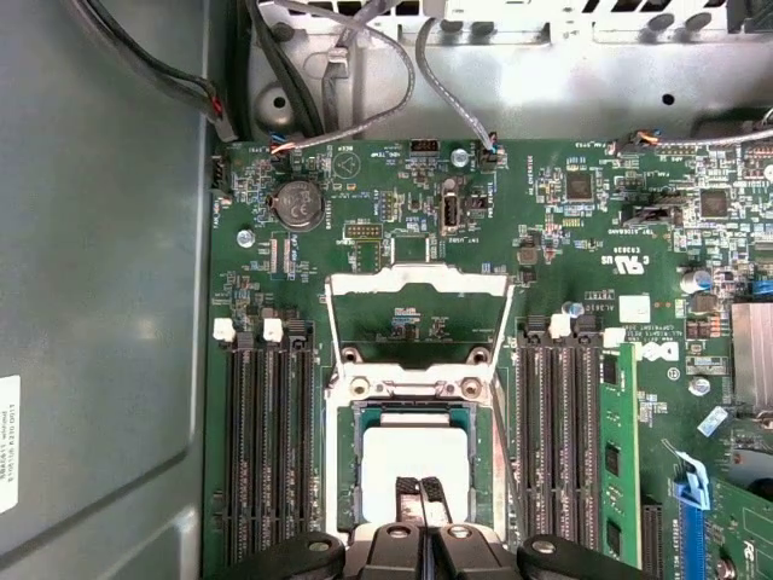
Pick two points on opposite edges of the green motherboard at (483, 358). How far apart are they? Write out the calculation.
Physical size ≈ 22.7 cm
Edge pixels: (208, 356), (744, 360)
Size in the image = √((744 - 208)² + (360 - 356)²) = 536 px
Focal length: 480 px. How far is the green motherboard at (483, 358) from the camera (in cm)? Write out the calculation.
Depth = focal length · physical size / size in the image = 480 · 22.7 / 536 = 20.3 cm
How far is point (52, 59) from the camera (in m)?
0.120
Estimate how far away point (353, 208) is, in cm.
21.2
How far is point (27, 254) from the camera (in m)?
0.112
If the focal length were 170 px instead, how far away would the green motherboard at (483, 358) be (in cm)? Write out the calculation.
Depth = focal length · physical size / size in the image = 170 · 22.7 / 536 = 7.2 cm
